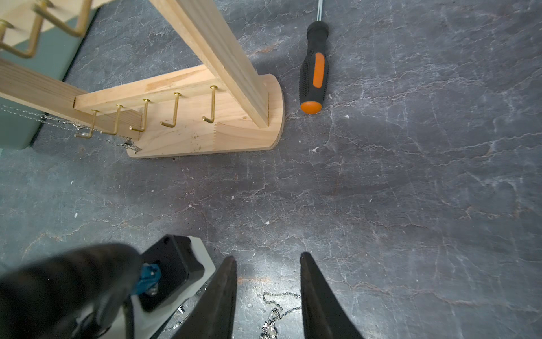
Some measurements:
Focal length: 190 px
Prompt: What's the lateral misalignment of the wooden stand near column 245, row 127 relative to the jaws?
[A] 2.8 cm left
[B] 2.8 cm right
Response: A

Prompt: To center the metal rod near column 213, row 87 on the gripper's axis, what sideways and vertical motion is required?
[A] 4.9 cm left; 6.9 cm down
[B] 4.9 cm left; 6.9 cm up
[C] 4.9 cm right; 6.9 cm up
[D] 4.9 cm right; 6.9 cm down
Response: B

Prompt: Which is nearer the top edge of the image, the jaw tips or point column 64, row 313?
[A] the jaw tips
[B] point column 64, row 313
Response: A

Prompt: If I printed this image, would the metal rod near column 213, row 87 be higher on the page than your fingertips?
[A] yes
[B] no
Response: A

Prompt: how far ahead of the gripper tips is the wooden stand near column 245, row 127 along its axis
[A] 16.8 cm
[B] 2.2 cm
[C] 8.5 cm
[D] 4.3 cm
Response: A

